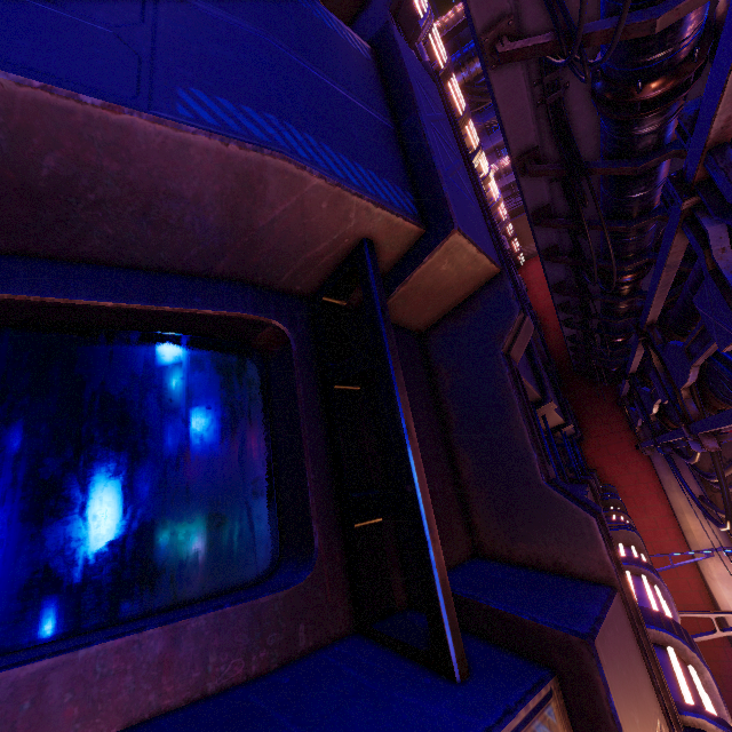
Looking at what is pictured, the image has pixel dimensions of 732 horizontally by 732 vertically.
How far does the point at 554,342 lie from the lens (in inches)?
811

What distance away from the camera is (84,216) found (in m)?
1.19

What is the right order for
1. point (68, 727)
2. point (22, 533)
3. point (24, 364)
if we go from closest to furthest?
point (68, 727) < point (22, 533) < point (24, 364)

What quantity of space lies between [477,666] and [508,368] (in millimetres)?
1238

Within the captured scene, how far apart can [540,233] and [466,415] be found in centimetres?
702

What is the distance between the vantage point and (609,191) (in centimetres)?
574

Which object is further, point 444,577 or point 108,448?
point 108,448

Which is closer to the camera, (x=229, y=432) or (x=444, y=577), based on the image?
(x=444, y=577)

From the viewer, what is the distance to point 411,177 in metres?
1.78

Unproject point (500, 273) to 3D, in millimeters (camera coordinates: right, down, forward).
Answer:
(724, -496, 1971)

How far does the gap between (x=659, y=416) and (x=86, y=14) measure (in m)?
14.3

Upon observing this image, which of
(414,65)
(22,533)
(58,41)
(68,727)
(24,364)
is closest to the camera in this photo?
(68,727)

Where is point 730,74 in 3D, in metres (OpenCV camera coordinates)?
(2.50, -2.00, 2.51)

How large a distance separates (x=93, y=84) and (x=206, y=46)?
467 millimetres

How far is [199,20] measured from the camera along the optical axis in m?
1.29

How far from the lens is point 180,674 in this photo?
101 centimetres

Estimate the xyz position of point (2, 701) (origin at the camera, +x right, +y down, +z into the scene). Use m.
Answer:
(-0.85, 0.78, 0.85)

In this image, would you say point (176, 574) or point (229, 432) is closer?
point (176, 574)

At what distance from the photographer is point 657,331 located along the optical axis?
714 centimetres

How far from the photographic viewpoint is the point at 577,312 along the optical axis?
423 inches

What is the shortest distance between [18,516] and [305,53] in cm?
205

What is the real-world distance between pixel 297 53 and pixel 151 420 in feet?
5.32

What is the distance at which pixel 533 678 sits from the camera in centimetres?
107
